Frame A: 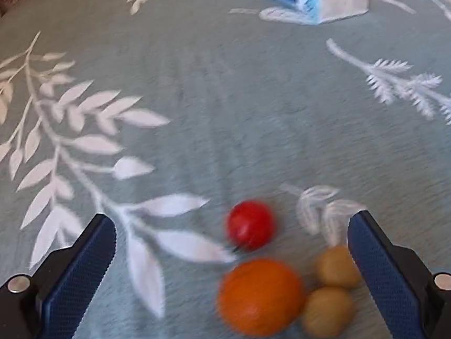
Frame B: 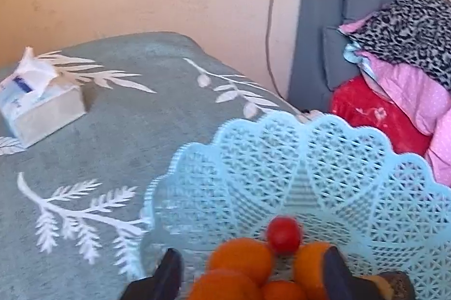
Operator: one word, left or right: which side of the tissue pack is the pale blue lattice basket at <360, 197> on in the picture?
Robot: Right.
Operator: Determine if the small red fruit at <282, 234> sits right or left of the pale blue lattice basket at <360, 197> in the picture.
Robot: Left.
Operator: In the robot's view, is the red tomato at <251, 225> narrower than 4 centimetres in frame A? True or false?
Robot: True.
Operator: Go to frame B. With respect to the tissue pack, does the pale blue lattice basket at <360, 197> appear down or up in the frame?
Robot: Down.
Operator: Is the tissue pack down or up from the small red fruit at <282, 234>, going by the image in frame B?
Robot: Up.
